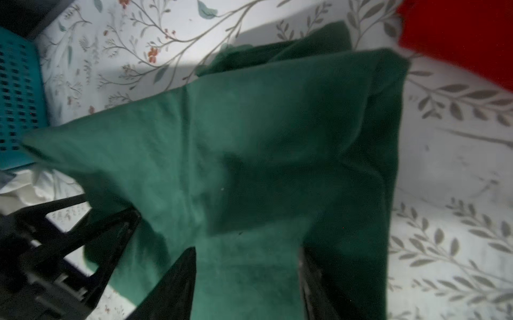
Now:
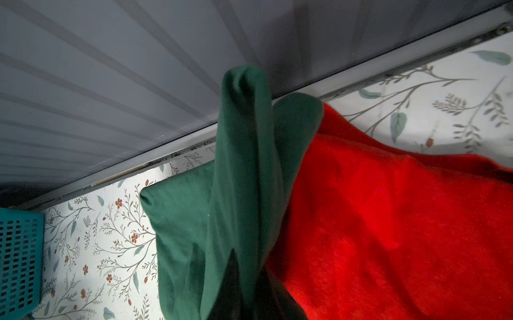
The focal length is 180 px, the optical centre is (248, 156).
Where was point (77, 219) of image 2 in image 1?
[72, 43]
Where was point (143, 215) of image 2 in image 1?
[166, 10]
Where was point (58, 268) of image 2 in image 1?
[63, 113]
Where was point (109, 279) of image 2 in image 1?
hidden
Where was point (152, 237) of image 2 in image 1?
[183, 46]
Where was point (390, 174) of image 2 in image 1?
out of view
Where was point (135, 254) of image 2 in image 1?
[154, 81]
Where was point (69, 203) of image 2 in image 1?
[59, 21]
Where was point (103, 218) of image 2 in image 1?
[105, 33]
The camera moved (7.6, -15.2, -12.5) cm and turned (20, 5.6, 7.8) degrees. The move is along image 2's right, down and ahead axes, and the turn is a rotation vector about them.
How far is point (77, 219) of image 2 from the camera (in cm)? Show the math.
Same point in image 1: (72, 43)
Lens distortion: small, but non-square pixels can throw off triangulation
Depth by eye ~ 38.9 cm
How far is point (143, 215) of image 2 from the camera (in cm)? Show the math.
Same point in image 1: (166, 10)
Lens distortion: small, but non-square pixels can throw off triangulation
Depth by eye ~ 31.9 cm
